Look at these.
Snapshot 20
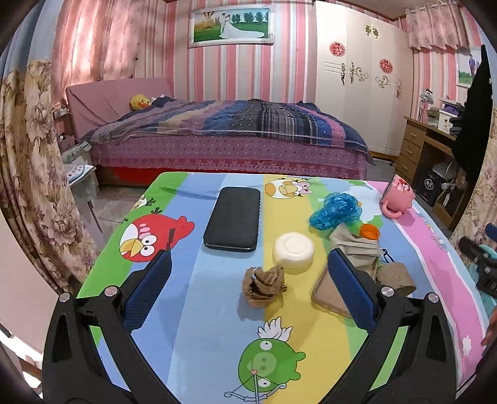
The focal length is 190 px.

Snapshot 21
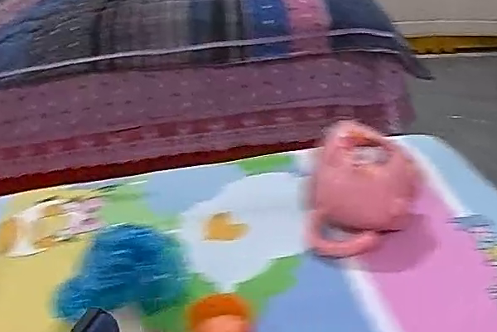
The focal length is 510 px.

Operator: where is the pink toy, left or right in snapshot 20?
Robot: right
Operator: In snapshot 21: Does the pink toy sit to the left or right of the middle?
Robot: right
